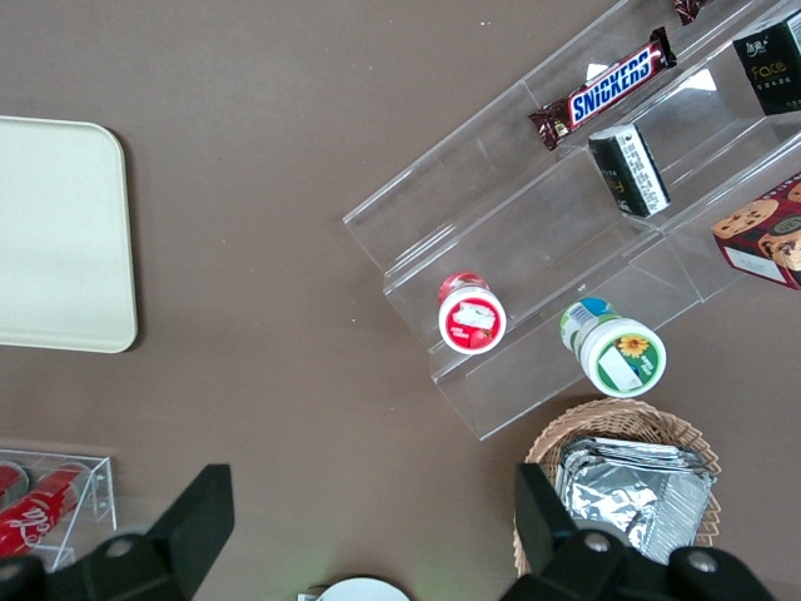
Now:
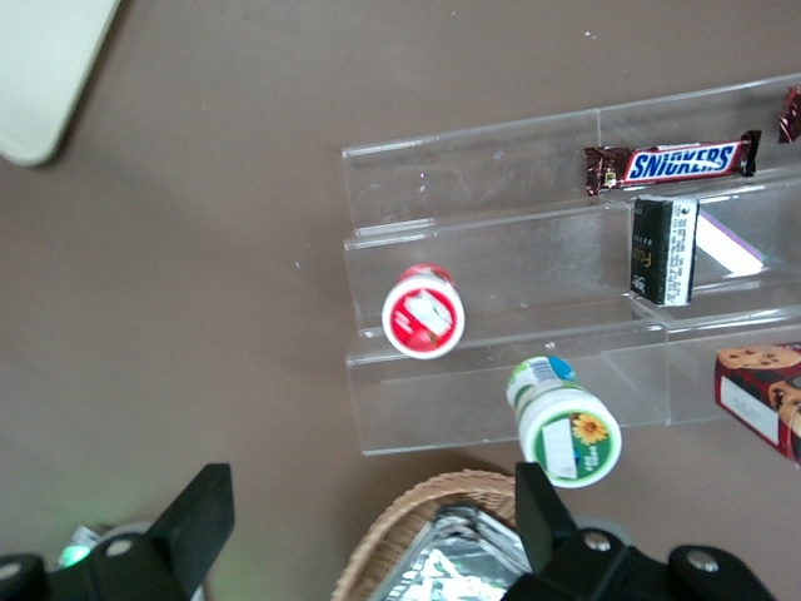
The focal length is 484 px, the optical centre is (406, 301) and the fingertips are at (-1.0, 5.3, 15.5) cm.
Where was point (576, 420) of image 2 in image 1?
[620, 344]
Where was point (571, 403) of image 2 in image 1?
[611, 333]
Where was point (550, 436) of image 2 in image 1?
[606, 364]
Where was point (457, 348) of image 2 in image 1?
[508, 330]
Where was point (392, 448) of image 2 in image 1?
[500, 425]
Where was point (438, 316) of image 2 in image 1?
[482, 315]
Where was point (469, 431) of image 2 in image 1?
[551, 384]
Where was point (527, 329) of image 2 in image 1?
[556, 286]
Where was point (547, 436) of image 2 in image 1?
[605, 365]
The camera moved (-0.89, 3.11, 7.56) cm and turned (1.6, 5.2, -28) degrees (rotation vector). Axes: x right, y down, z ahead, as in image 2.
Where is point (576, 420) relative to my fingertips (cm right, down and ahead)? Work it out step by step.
Match in image 1: (620, 344)
Lens distortion: small
Corrected for the turn = (620, 344) rotated by (-1.6, -5.2, 28) degrees = (525, 438)
Disparity in x = 525 - 576 = -51 px
Pixels from centre = 525 - 406 = 119 px
Depth = (focal length * move right - pixels from centre * move ahead) / disparity = (484 * (-0.89) - 119 * 7.56) / (-51) = (-430.76 - 899.64) / (-51) = -1330.4 / (-51) = 26.1 cm
Right of the camera = (x - centre x) * depth / focal length = (576 - 406) * 26.1 / 484 = 9.2 cm
Down from the camera = (y - centre y) * depth / focal length = (420 - 301) * 26.1 / 484 = 6.4 cm
From the fingertips = (right, down, depth) - fingertips = (9.2, 6.4, 26.1) - (-1.0, 5.3, 15.5) = (10.2, 1.1, 10.6) cm
Would the fingertips close on that exact spot? no
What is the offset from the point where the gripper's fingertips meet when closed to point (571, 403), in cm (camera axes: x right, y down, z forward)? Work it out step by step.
Match in image 1: (611, 333)
Lens distortion: small
Corrected for the turn = (611, 333) rotated by (-1.6, -5.2, 28) degrees = (523, 425)
Disparity in x = 523 - 571 = -48 px
Pixels from centre = 523 - 406 = 117 px
Depth = (focal length * move right - pixels from centre * move ahead) / disparity = (484 * (-0.89) - 117 * 7.56) / (-48) = (-430.76 - 884.52) / (-48) = -1315.28 / (-48) = 27.4 cm
Right of the camera = (x - centre x) * depth / focal length = (571 - 406) * 27.4 / 484 = 9.3 cm
Down from the camera = (y - centre y) * depth / focal length = (403 - 301) * 27.4 / 484 = 5.8 cm
From the fingertips = (right, down, depth) - fingertips = (9.3, 5.8, 27.4) - (-1.0, 5.3, 15.5) = (10.3, 0.5, 11.9) cm
Would the fingertips close on that exact spot? no
